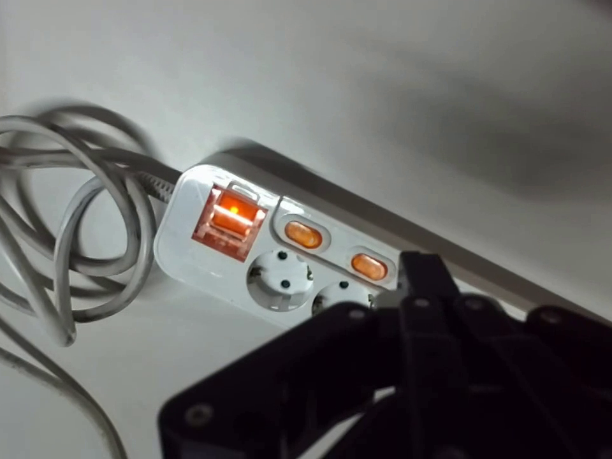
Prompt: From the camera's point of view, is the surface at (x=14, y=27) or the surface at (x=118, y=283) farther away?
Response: surface at (x=118, y=283)

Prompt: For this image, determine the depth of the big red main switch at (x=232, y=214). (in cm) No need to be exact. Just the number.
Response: 27

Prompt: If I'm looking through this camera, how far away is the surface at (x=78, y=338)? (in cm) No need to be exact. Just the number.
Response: 35

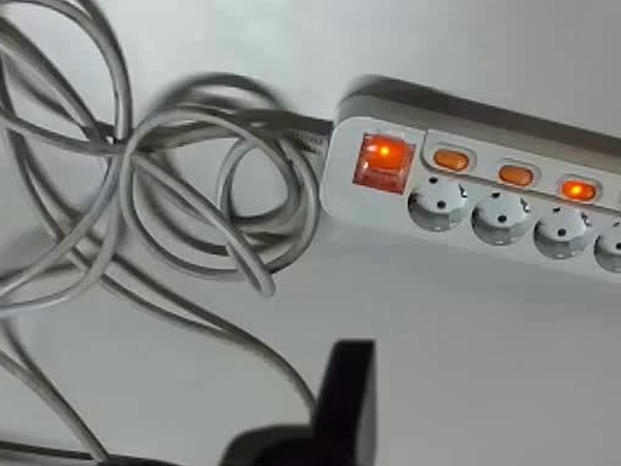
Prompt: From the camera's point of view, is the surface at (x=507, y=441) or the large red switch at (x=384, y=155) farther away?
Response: surface at (x=507, y=441)

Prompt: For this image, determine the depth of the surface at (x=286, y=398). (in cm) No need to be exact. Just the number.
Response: 70

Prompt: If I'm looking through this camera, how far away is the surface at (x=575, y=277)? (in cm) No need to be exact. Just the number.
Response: 62

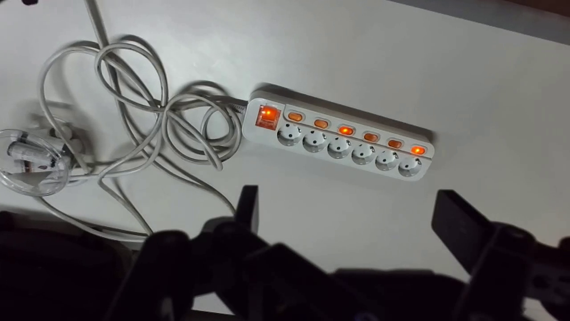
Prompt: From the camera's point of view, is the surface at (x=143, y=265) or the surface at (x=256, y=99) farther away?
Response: surface at (x=256, y=99)

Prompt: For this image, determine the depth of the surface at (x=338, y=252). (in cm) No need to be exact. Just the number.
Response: 71

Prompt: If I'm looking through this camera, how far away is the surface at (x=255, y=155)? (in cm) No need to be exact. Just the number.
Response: 58

